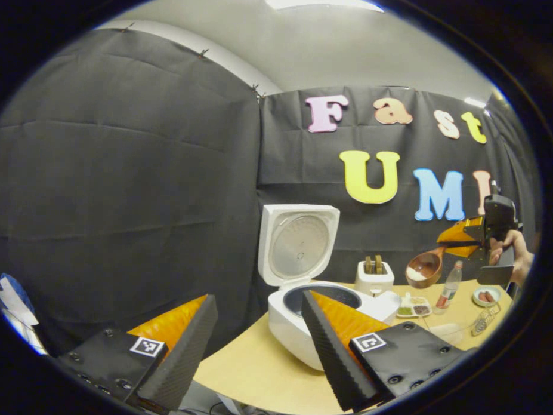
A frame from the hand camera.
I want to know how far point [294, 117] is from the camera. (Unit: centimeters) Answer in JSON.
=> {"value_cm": 121.5}
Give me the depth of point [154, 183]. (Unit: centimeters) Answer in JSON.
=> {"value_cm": 59.9}
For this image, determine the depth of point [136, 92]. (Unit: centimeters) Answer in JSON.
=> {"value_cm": 45.1}
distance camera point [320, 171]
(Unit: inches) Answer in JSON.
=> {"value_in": 42.8}
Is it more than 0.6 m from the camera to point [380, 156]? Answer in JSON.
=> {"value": true}
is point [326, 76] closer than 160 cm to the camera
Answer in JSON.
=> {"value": false}
